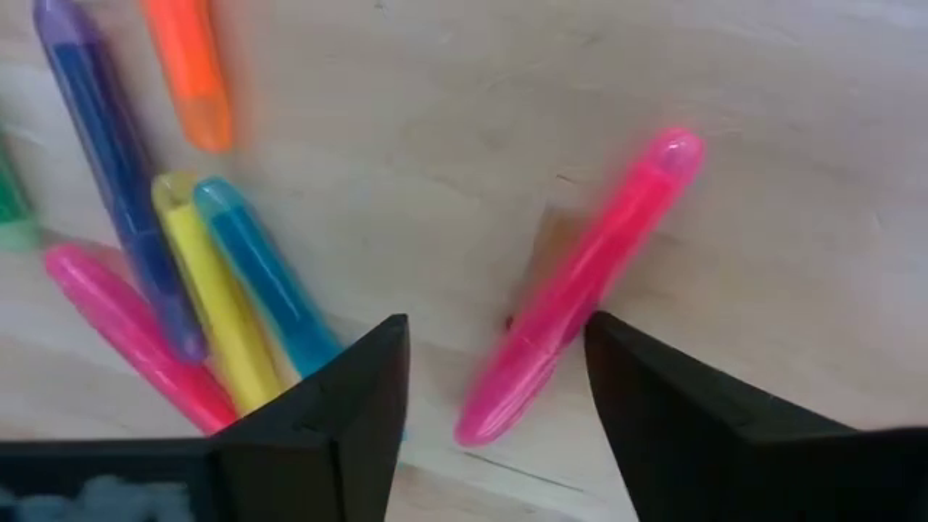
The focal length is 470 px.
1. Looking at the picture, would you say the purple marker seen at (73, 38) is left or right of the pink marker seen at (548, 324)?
left
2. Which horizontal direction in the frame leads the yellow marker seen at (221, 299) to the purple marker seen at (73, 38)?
left
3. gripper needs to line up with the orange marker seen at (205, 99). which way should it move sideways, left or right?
left
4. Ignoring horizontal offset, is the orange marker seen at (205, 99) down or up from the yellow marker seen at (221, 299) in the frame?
up
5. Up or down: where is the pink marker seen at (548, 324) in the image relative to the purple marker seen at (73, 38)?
down
